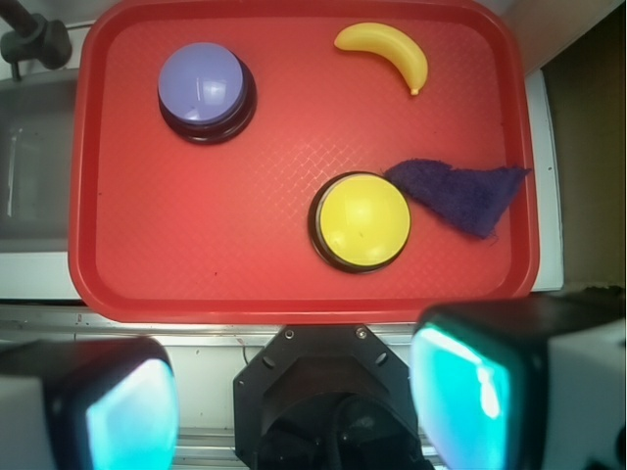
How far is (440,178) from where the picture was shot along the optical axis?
0.914 ft

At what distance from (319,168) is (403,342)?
0.167 metres

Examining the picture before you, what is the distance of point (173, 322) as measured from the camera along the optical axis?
0.873 ft

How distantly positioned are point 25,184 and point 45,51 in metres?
0.128

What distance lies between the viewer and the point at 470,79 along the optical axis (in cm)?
29.2

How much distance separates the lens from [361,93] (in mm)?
289

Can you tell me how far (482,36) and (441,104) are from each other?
8.7cm

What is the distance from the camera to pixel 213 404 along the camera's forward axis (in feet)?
0.899

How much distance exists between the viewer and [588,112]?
0.840 ft

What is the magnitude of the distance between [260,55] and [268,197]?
133 millimetres

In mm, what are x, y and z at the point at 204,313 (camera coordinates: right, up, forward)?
(-77, -61, 265)

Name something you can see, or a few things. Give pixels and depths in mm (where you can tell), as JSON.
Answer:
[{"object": "purple button", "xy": [202, 82], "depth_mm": 254}, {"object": "black mount", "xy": [329, 401]}]

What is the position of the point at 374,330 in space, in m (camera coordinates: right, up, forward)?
(0.066, -0.078, 0.278)

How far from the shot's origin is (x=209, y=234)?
0.916 feet

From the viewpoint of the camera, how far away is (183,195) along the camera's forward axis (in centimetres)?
28.1
